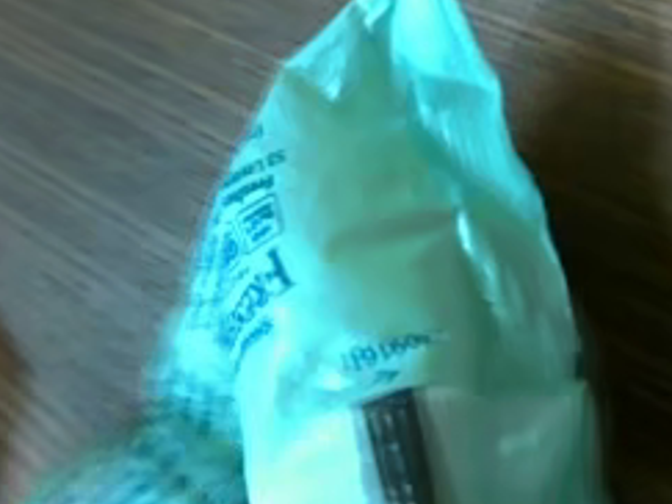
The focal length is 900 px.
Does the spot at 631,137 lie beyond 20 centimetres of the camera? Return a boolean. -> False
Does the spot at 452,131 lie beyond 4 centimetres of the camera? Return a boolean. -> True
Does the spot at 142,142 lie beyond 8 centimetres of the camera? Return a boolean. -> True
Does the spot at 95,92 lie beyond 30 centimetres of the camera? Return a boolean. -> False
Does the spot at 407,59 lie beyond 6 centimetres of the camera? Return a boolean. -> True
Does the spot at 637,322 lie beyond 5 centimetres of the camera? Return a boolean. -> True
